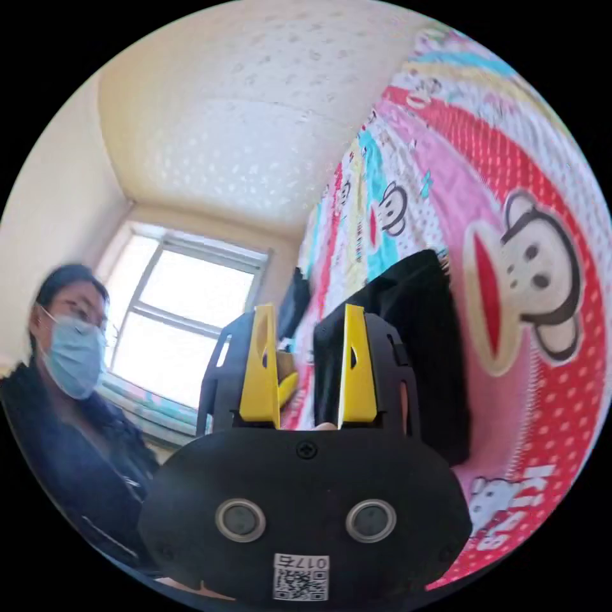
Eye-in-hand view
* **the surface at (x=242, y=410)–the surface at (x=298, y=441) distance (cm):** 3
* **depth at the surface at (x=241, y=369) (cm):** 7
* **distant one of the surface at (x=242, y=410), the surface at (x=213, y=286):** surface at (x=213, y=286)
* **dist the surface at (x=294, y=261) to the surface at (x=213, y=286) (cm):** 83
* **estimated depth of the surface at (x=179, y=189) (cm):** 120
* **Euclidean the surface at (x=241, y=369)–the surface at (x=179, y=189) (cm):** 201
* **camera range to the surface at (x=248, y=233) (cm):** 161
* **less depth (the surface at (x=298, y=441) vs the surface at (x=294, y=261)):** surface at (x=298, y=441)
